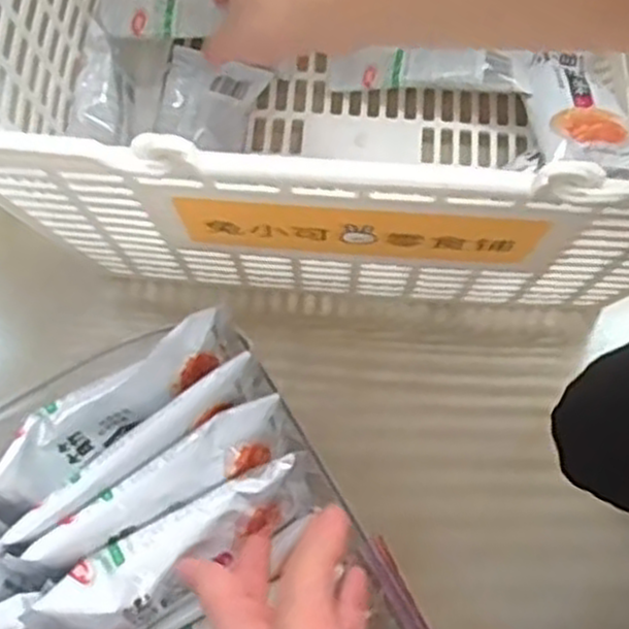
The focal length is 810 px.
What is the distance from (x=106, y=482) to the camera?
36.7cm

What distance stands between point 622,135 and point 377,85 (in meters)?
0.17

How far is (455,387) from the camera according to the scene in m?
0.53

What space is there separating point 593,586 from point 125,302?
0.35m

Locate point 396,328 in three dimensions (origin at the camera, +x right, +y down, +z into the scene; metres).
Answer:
(0.055, 0.009, 0.538)

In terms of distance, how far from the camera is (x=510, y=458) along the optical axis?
514 mm

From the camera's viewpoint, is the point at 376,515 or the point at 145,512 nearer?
the point at 145,512

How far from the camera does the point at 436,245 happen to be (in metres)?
0.41

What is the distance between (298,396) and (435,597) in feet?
0.48

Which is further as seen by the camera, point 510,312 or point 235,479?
point 510,312

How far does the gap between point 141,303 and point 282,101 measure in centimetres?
17.3

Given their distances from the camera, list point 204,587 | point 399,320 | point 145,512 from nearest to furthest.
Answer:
point 204,587 < point 145,512 < point 399,320

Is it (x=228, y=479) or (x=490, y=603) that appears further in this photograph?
(x=490, y=603)

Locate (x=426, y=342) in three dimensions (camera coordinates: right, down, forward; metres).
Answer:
(0.074, 0.019, 0.534)

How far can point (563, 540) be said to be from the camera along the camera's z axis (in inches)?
19.63

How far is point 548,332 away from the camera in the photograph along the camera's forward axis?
52.4 cm

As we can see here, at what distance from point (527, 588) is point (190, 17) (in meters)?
0.43

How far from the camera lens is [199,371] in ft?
1.29

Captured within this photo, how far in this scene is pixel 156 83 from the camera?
590 millimetres

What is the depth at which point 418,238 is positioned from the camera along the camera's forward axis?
0.40 meters

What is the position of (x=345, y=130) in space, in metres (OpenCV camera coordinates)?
(0.022, -0.129, 0.567)

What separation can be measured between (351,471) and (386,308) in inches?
4.35

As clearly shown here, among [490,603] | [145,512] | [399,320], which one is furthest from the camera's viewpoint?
[399,320]
